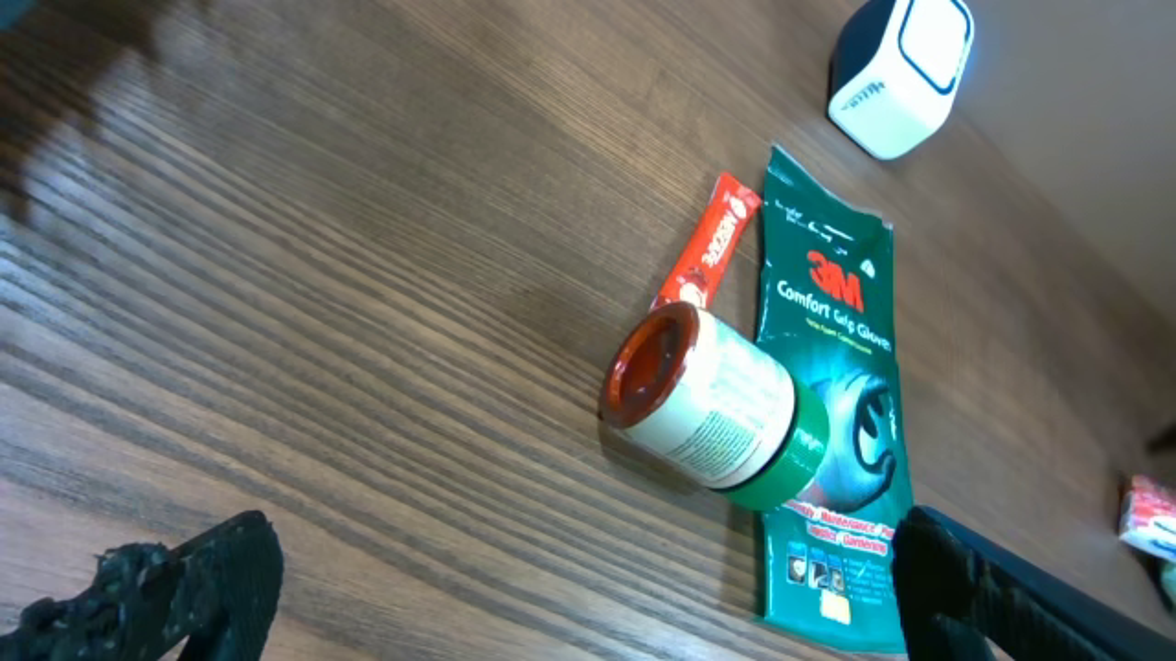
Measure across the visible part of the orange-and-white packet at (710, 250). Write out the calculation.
Physical size ≈ 2.7 cm
Opposite edges: (690, 240), (729, 261)
Apparent size = √((729 - 690)² + (261 - 240)²) = 44 px
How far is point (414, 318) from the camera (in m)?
0.24
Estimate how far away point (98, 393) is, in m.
0.18
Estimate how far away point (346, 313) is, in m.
0.23
